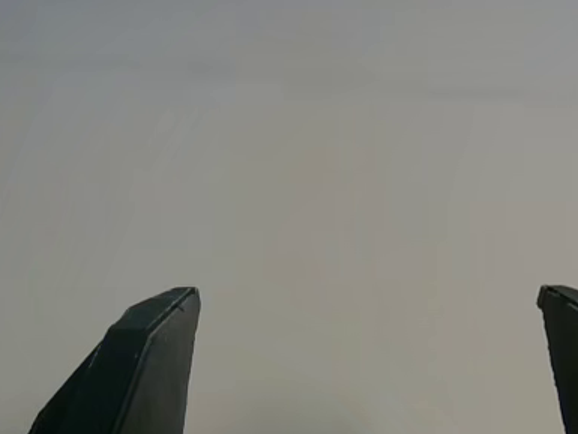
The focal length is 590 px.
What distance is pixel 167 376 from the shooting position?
0.104 metres

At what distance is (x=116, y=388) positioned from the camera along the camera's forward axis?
0.288ft

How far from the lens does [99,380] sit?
8.9 centimetres

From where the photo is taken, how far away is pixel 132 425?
0.281 feet

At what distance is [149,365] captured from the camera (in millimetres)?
96

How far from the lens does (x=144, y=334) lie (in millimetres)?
100

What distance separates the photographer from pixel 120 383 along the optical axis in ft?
0.290
